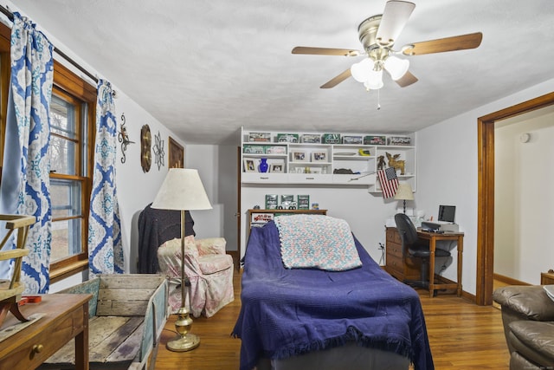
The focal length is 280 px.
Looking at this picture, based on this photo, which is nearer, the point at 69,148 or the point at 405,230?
the point at 69,148

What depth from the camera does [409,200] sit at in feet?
15.8

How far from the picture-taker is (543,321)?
178 cm

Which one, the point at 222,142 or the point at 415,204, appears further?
the point at 222,142

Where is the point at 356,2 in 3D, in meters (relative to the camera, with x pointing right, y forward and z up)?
(0.42, 1.46, 0.97)

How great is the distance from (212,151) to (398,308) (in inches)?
193

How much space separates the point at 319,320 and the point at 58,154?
7.19 feet

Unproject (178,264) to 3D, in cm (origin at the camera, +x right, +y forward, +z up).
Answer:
(-102, 288, -83)

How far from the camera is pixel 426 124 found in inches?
165

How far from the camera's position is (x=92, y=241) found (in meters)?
2.13

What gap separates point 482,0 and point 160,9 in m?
1.74

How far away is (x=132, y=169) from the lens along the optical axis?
3.07 metres

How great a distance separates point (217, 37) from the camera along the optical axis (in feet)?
6.05

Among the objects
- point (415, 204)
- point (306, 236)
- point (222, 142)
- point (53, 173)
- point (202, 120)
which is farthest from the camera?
point (222, 142)

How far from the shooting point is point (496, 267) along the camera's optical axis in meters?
4.22

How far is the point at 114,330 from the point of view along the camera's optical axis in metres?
1.71

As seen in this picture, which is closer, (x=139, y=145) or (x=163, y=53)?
(x=163, y=53)

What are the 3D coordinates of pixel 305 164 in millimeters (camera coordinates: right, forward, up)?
(468, 4605, 346)

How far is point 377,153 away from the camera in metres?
4.86

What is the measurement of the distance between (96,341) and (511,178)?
16.9 feet

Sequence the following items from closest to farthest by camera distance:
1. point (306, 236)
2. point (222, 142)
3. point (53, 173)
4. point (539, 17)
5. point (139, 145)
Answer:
point (539, 17) < point (53, 173) < point (306, 236) < point (139, 145) < point (222, 142)

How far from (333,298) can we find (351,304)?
111 millimetres

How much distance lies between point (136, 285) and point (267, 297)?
0.97m
